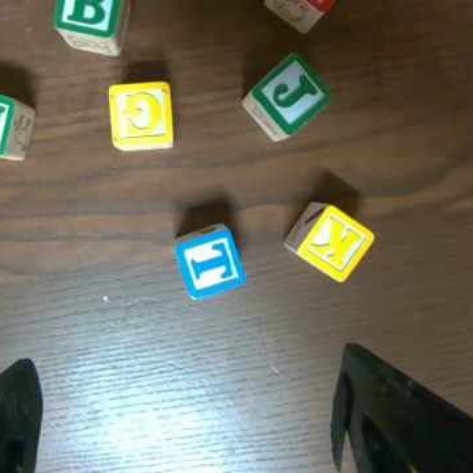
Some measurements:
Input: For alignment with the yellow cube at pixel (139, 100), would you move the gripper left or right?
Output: left
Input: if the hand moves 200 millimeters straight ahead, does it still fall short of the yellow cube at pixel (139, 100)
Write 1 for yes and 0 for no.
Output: 0
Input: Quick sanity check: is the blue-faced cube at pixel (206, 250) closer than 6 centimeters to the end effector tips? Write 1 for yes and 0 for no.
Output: 0
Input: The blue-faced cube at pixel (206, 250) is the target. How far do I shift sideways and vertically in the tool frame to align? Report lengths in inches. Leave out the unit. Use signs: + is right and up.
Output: (0.5, -1.0)
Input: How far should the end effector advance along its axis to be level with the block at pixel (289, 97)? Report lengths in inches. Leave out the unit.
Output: 5.8
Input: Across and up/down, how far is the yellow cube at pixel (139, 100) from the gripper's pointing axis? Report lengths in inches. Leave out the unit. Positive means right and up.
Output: (-0.8, 1.7)
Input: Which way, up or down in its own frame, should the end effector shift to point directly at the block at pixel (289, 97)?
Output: up
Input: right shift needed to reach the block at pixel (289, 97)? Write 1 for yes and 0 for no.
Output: 1
